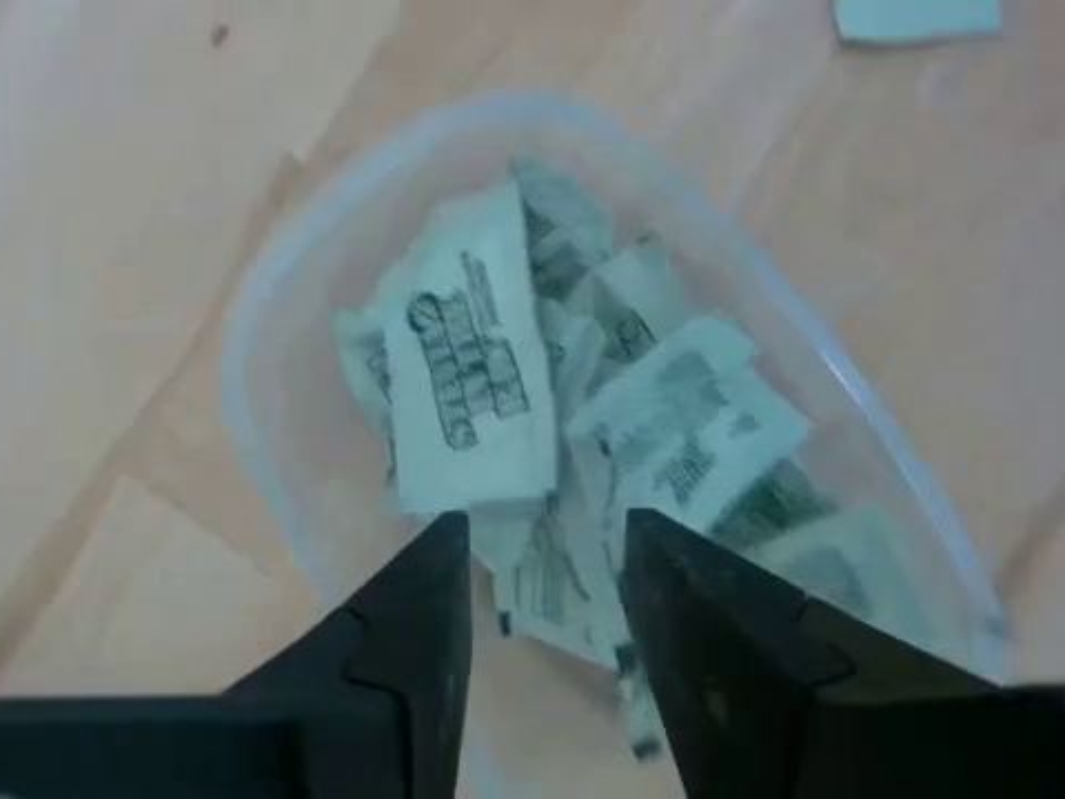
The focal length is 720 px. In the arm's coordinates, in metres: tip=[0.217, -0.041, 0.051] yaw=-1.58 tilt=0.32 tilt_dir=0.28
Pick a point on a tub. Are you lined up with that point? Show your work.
Tub: at (282, 334)
Spot straight below the gripper: (543, 500)
Gap right in the image ≈ -0.066 m
Gap up in the image ≈ 0.034 m
Image right, in the arm's axes = (cos(yaw), sin(yaw)) = (cos(-1.58), sin(-1.58)) = (-0.009, -1.000)
Image up, in the arm's axes = (-sin(yaw), cos(yaw)) = (1.000, -0.009)
Move = gap right × image right + gap up × image up = -0.066 × (-0.009, -1.000) + 0.034 × (1.000, -0.009) = (0.035, 0.066) m
Target = tip + move = (0.217, -0.041) + (0.035, 0.066) = (0.252, 0.025) m
Distance to move = √(0.035² + 0.066²) = 0.075 m
Lined up (within 0.02 m)? 0.075 ≥ 0.02, so no
